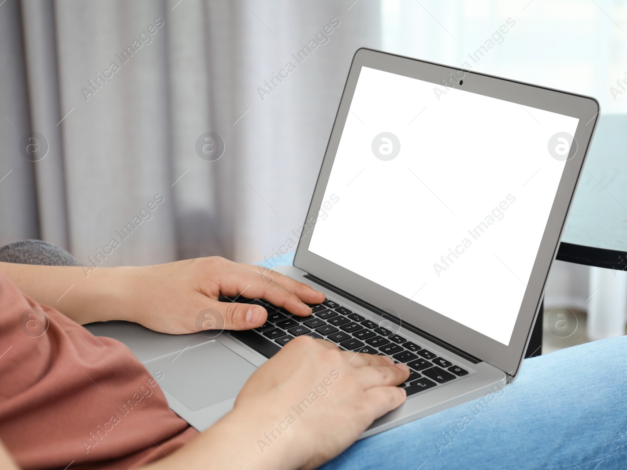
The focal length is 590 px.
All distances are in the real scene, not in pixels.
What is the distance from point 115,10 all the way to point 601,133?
1.45 m

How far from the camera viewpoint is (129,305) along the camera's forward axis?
2.21 feet

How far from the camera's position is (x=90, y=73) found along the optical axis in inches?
73.5

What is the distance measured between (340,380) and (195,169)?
157 cm

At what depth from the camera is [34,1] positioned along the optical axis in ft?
5.92

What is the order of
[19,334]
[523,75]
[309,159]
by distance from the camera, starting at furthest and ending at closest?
[309,159] > [523,75] > [19,334]

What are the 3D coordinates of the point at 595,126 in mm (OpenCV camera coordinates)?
(242, -93, 515)

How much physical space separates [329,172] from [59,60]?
56.6 inches

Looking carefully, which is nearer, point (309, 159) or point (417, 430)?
point (417, 430)

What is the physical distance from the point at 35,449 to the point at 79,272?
0.31m

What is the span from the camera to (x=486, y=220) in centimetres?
59

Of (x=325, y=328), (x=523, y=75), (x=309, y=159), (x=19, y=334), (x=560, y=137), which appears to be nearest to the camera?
(x=19, y=334)

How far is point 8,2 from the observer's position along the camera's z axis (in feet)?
6.04

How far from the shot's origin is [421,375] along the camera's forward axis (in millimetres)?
552

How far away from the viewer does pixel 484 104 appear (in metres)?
0.61

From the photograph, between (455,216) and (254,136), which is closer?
(455,216)

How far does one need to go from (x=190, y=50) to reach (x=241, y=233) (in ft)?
2.00

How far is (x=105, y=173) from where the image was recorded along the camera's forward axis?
195cm

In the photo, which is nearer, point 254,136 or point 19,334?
point 19,334

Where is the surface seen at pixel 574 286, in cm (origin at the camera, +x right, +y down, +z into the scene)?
(78, 16, 181)

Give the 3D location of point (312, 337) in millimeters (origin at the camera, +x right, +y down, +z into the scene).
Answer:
(-1, 101, 586)

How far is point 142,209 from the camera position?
197 centimetres

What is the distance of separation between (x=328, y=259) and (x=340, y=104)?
0.20 metres
